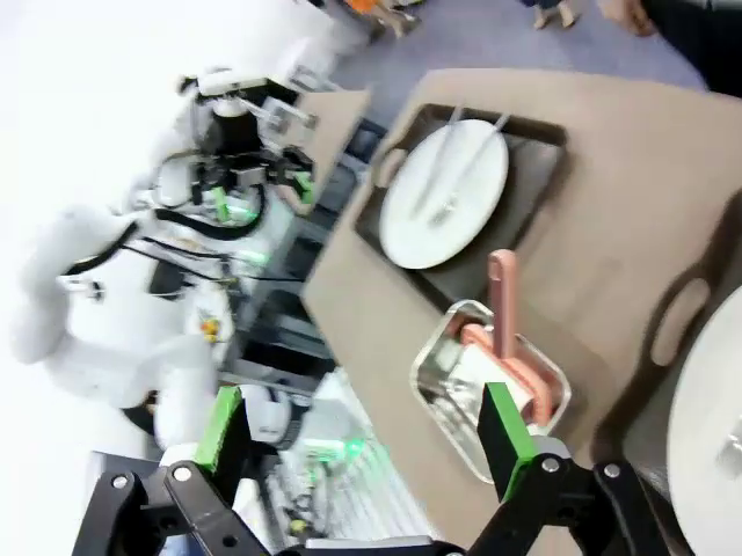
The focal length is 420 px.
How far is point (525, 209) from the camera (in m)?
0.501
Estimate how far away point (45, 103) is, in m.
2.918
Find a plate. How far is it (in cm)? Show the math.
Pixel: (415, 243)
Edges: (398, 265), (489, 123)
Apparent size = √((489 − 398)² + (265 − 123)²) = 169 px
Physical size ≈ 26.5 cm
Distance = focal length × physical size ÷ apparent size = 420 × 26.5 ÷ 169 = 65.9 cm
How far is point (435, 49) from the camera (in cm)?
282.2
